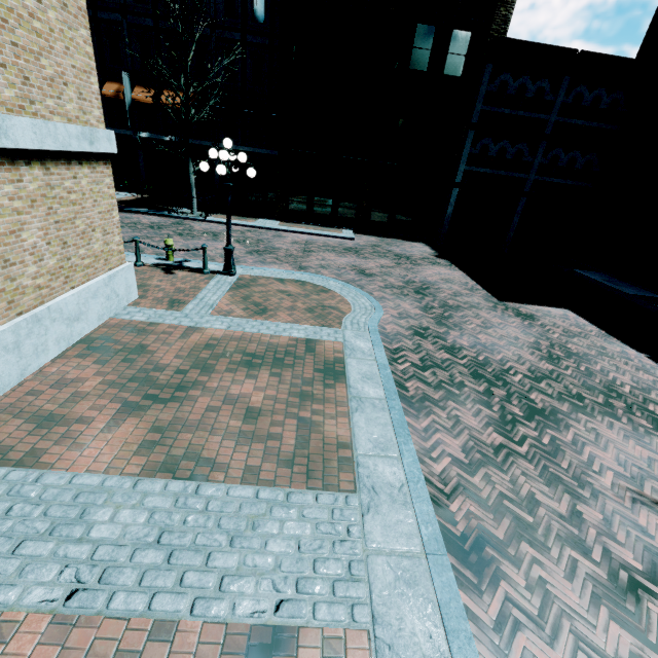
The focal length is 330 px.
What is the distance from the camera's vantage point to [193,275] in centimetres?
988

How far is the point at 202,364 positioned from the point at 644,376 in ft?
32.8

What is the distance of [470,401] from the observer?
6.10 m

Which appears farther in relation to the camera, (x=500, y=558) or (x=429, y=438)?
(x=429, y=438)

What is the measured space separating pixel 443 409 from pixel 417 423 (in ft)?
2.29

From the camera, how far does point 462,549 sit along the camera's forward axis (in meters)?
3.63

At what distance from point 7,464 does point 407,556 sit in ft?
14.9

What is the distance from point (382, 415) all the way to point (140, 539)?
3433 millimetres

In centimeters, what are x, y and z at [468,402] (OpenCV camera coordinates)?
(257, 135, 606)

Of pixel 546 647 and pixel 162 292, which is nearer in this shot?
pixel 546 647

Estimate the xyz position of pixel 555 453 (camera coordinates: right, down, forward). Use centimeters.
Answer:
(354, 195, 514)

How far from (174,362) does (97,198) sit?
359cm

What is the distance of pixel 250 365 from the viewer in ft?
19.9

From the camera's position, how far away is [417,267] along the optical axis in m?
14.4

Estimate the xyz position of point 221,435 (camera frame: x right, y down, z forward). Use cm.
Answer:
(-147, 145, 450)

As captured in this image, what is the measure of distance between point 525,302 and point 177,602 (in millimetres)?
12786

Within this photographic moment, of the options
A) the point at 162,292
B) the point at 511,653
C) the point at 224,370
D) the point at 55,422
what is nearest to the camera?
the point at 511,653

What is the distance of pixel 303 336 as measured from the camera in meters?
7.24

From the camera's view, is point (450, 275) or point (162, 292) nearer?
point (162, 292)

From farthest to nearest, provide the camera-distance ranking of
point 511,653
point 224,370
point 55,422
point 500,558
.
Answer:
point 224,370 → point 55,422 → point 500,558 → point 511,653

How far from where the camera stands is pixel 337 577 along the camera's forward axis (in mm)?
3104

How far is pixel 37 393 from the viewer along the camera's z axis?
4781 millimetres

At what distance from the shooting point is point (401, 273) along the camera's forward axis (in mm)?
13227
